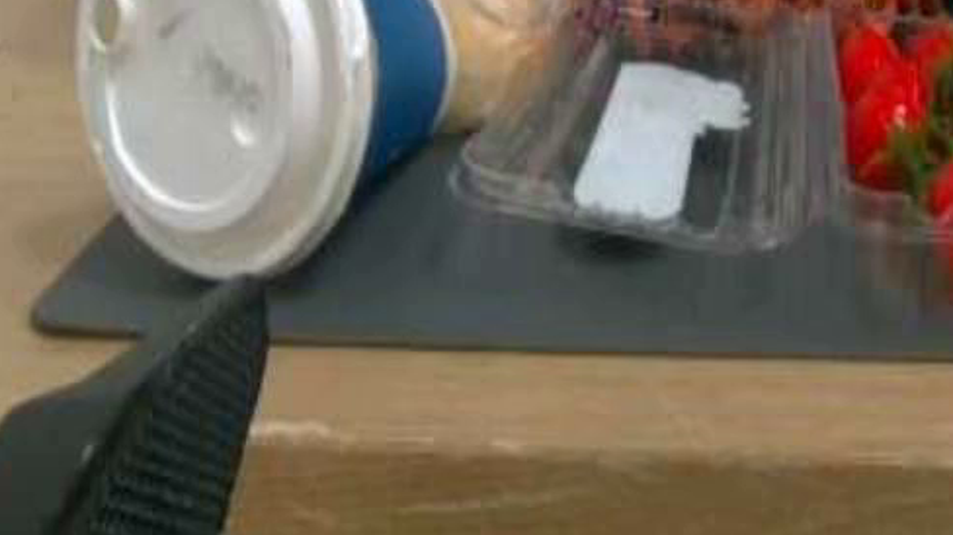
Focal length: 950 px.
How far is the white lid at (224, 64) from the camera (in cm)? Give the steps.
Physical size: about 8.1 cm
Opposite edges: (77, 64), (373, 64)
Apparent size = 373 - 77 = 296 px
Distance from the camera = focal length * physical size / apparent size = 950 * 8.1 / 296 = 26.0 cm
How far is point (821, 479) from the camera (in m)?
0.210
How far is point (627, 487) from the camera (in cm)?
21.1
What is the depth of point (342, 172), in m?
0.246
